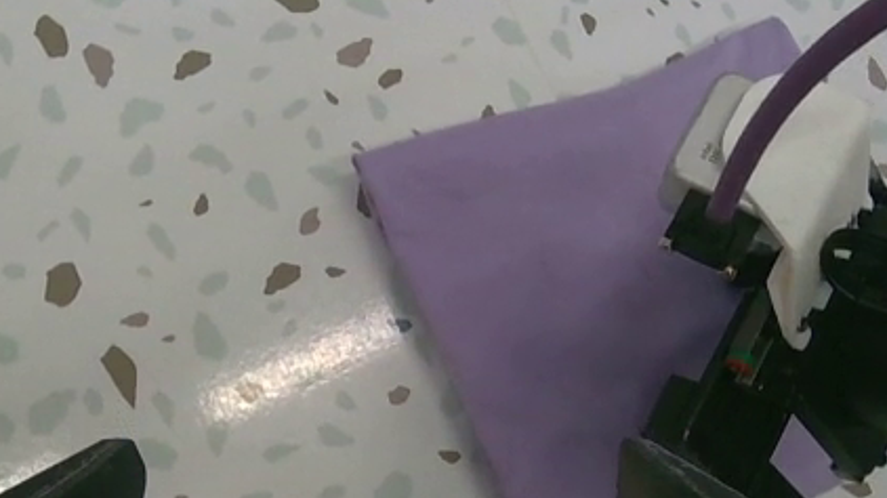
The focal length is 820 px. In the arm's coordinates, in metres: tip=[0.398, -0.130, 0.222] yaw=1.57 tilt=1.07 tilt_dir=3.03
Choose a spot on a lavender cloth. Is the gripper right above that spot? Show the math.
Lavender cloth: pixel (522, 219)
Going straight down, the gripper lands at: (291, 483)
Gap right in the image ≈ 0.103 m
Gap up in the image ≈ 0.124 m
Image right, in the arm's axes = (cos(yaw), sin(yaw)) = (cos(1.57), sin(1.57)) = (0.001, 1.000)
Image up, in the arm's axes = (-sin(yaw), cos(yaw)) = (-1.000, 0.001)
Move = gap right · image right + gap up · image up = 0.103 · (0.001, 1.000) + 0.124 · (-1.000, 0.001) = (-0.124, 0.103) m
Target = tip + move = (0.398, -0.130) + (-0.124, 0.103) = (0.274, -0.027) m
Length of the move = √((-0.124)² + 0.103²) = 0.161 m
Lined up (within 0.02 m)? 0.161 ≥ 0.02, so no
